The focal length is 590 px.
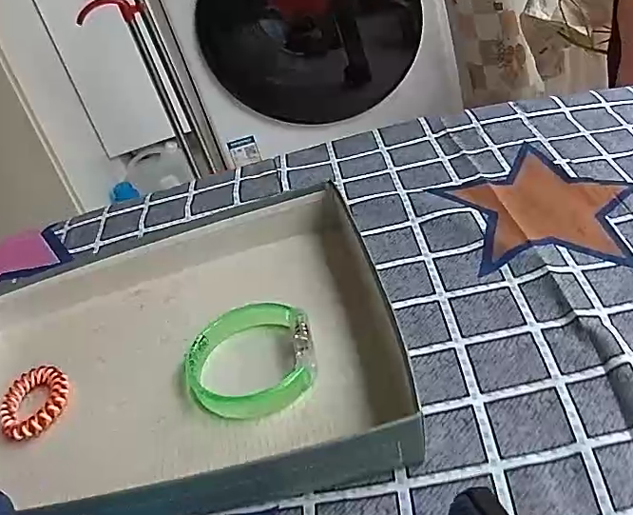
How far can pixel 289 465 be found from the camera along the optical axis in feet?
0.764

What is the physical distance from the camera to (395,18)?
1.230 metres

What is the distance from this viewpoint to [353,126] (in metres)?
1.369

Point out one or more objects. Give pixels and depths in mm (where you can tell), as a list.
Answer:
- smaller orange coiled band (33, 404)
- translucent green bangle (245, 359)
- shallow rectangular tray (393, 440): 235 mm

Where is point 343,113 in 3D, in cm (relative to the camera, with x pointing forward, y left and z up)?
(134.6, -6.9, 33.7)

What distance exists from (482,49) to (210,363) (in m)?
1.258

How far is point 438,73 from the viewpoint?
4.337 ft

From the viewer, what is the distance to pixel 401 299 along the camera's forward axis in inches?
13.45

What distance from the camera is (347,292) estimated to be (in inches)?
13.79

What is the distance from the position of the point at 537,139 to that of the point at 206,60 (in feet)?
3.116

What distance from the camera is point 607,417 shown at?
0.802ft

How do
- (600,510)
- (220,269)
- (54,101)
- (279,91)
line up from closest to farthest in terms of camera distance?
(600,510) < (220,269) < (54,101) < (279,91)

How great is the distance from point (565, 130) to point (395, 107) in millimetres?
931

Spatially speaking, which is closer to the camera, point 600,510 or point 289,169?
point 600,510

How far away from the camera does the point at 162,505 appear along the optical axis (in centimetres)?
23.8

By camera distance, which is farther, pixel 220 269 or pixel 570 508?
pixel 220 269

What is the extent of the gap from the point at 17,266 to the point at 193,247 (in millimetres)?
211

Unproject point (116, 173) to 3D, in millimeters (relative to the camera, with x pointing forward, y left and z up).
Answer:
(1390, 490, 217)
